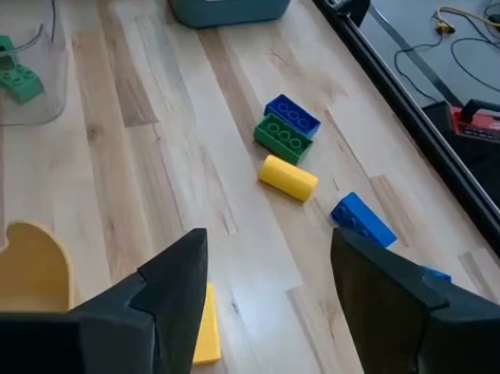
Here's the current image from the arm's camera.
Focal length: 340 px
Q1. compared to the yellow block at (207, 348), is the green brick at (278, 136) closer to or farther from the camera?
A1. farther

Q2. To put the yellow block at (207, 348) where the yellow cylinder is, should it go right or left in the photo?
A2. right

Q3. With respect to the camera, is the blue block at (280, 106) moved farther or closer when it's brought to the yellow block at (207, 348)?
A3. closer

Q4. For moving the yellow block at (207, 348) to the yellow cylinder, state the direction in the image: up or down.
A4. up

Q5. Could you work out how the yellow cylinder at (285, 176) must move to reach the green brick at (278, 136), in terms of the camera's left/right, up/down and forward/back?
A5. 0.4 centimeters left / 4.8 centimeters up / 3.4 centimeters forward

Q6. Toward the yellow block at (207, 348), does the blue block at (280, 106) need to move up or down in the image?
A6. down

